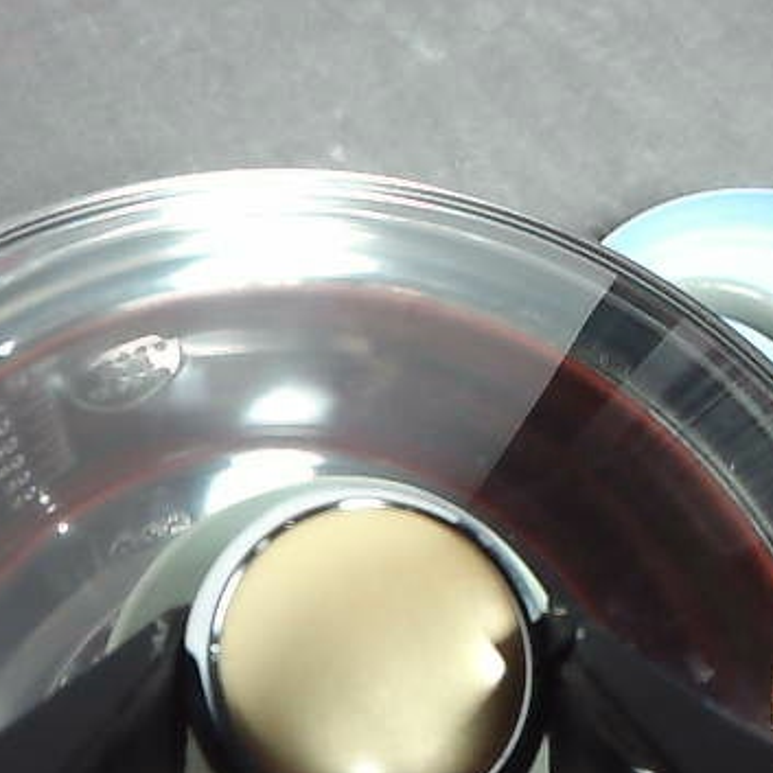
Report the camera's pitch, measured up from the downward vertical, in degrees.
32 deg.
